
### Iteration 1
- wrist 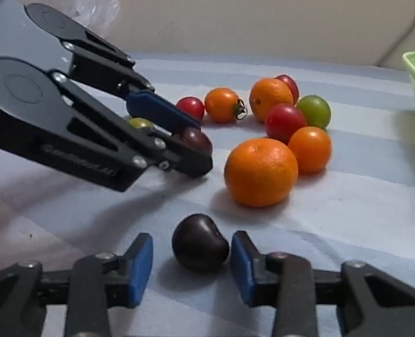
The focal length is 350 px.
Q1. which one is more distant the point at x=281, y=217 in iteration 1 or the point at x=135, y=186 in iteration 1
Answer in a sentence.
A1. Of the point at x=281, y=217 in iteration 1 and the point at x=135, y=186 in iteration 1, the more remote from the camera is the point at x=135, y=186 in iteration 1.


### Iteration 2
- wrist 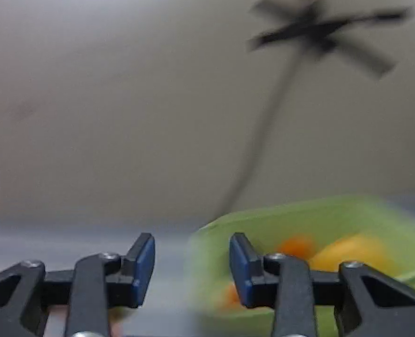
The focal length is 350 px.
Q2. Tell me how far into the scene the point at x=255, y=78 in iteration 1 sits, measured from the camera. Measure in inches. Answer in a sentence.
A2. Measured from the camera, the point at x=255, y=78 in iteration 1 is 15.6 inches away.

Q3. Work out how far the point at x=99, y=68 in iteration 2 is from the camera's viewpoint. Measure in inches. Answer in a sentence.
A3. Judging by eye, the point at x=99, y=68 in iteration 2 is 20.1 inches from the camera.


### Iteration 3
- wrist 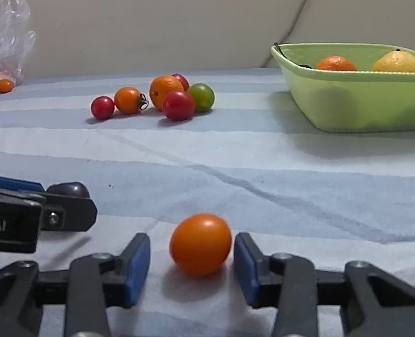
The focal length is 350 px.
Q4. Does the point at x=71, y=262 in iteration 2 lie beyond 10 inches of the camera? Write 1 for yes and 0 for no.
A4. 1

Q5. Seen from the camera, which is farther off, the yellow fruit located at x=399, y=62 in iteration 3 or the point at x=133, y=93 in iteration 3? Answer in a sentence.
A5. Measured from the camera, the farther of the yellow fruit located at x=399, y=62 in iteration 3 and the point at x=133, y=93 in iteration 3 is the point at x=133, y=93 in iteration 3.

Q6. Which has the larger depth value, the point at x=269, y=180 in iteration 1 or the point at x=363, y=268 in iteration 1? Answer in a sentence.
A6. Between the point at x=269, y=180 in iteration 1 and the point at x=363, y=268 in iteration 1, the one lying at greater depth is the point at x=269, y=180 in iteration 1.

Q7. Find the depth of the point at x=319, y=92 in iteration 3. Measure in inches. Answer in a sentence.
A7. Judging by eye, the point at x=319, y=92 in iteration 3 is 10.0 inches from the camera.

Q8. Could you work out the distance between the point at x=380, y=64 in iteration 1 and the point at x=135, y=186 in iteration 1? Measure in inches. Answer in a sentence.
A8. Between the point at x=380, y=64 in iteration 1 and the point at x=135, y=186 in iteration 1, the distance is 15.5 inches.

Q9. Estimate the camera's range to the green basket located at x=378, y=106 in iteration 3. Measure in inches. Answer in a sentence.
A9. Judging by eye, the green basket located at x=378, y=106 in iteration 3 is 9.8 inches from the camera.

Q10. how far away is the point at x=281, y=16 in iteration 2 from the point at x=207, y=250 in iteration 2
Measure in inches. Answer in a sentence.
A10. The point at x=281, y=16 in iteration 2 lies at a distance from the point at x=207, y=250 in iteration 2 of about 12.7 inches.

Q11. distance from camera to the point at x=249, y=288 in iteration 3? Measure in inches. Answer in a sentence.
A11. The camera is separated from the point at x=249, y=288 in iteration 3 by 4.1 inches.

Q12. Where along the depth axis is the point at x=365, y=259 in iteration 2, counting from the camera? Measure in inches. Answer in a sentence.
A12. The point at x=365, y=259 in iteration 2 is at a depth of 7.9 inches.

